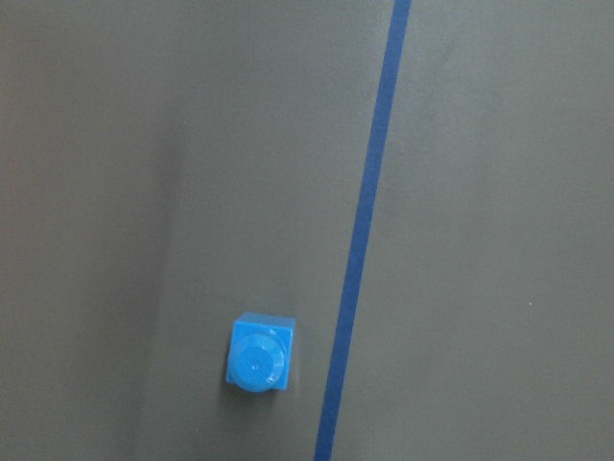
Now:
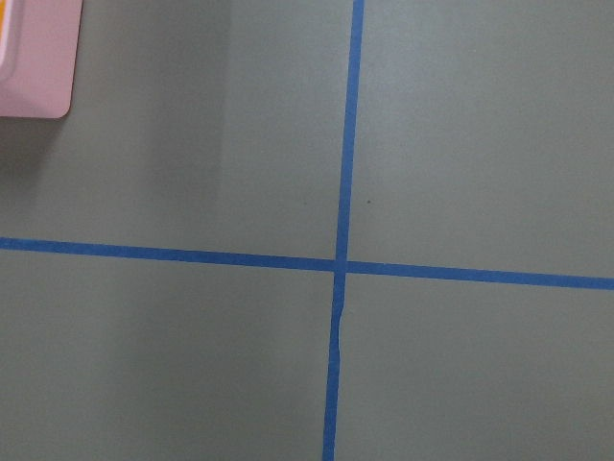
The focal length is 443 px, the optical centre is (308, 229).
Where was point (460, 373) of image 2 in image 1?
out of view
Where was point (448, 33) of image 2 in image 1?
[493, 274]
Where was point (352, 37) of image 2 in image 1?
[349, 268]
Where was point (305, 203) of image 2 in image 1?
out of view
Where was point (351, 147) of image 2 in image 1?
[328, 439]
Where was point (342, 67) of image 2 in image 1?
[328, 313]
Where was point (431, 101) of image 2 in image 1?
[454, 379]
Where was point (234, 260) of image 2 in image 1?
out of view
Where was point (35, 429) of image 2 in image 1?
out of view
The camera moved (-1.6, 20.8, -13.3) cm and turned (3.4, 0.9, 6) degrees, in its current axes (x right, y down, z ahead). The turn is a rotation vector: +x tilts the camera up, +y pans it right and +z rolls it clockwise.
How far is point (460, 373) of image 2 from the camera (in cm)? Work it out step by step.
In image 1: out of view, so can't triangulate
Depth ~ 36.6 cm
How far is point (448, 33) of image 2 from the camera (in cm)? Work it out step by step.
In image 1: (493, 274)
Lens distortion: small
With the camera's turn undone = (493, 274) rotated by (-3.4, -0.9, -6) degrees = (491, 281)
Disparity in y = 281 - 33 = 248 px
Pixels from centre = 281 - 229 = 52 px
Depth = (focal length * move down - pixels from centre * move ahead) / disparity = (443 * 20.8 - 52 * (-13.3)) / 248 = (9214.4 - (-691.6)) / 248 = 9906 / 248 = 39.9 cm
